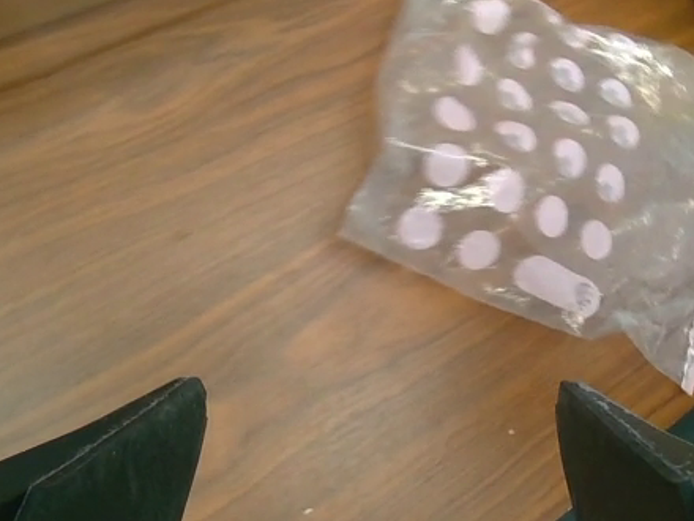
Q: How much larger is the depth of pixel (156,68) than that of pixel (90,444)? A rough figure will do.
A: 28 centimetres.
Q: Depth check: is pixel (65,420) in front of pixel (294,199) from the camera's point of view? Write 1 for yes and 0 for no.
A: 1
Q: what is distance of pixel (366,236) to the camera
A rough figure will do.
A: Around 37 centimetres.
